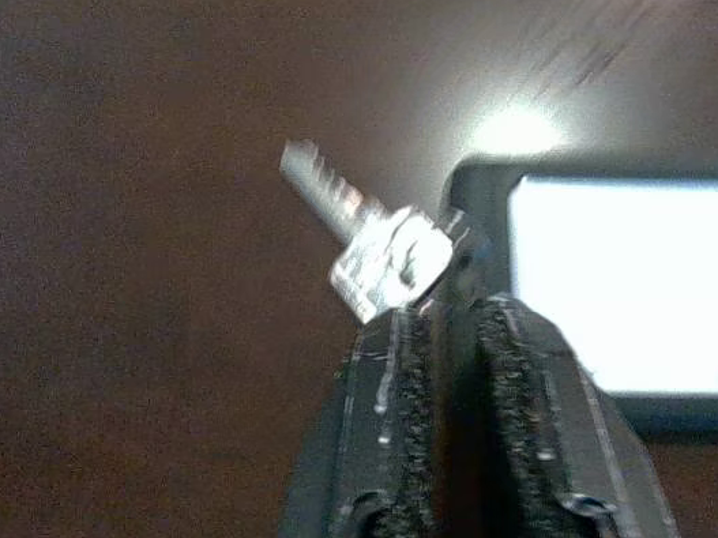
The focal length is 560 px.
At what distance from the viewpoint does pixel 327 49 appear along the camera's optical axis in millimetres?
151

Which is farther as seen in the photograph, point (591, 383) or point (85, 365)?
point (85, 365)

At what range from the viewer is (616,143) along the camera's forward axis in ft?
0.413

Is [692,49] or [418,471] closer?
[418,471]

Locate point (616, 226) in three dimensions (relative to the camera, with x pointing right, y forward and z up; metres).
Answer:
(0.054, 0.114, 0.009)

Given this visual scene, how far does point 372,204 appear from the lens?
130mm

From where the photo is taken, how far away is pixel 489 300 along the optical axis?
3.91 inches

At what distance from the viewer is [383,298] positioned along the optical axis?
11.6 cm

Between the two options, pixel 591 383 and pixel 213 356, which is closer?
pixel 591 383

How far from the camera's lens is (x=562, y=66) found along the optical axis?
140 millimetres

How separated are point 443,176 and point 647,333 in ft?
0.174

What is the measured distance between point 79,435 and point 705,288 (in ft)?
0.425

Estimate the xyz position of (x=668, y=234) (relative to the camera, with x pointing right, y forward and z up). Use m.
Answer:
(0.064, 0.111, 0.007)

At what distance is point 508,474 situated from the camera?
0.233 ft

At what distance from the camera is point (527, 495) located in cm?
6.5

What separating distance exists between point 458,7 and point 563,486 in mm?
132

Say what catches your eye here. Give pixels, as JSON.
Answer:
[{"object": "small silver key", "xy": [360, 243]}]

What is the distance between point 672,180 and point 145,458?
124 millimetres
